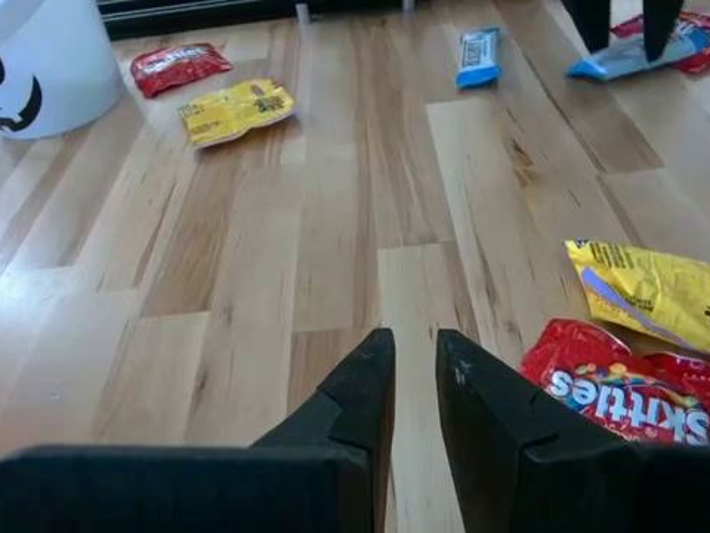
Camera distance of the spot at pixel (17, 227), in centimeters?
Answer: Roughly 31.9 centimeters from the viewpoint.
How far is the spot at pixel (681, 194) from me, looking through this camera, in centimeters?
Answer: Depth: 26.0 centimeters.
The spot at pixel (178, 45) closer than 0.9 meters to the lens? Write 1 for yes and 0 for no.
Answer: 1
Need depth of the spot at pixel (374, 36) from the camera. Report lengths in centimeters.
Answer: I'd estimate 44.4 centimeters.
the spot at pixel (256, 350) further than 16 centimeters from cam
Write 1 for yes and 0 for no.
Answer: 1
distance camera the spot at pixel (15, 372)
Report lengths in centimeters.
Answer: Its depth is about 24.0 centimeters.
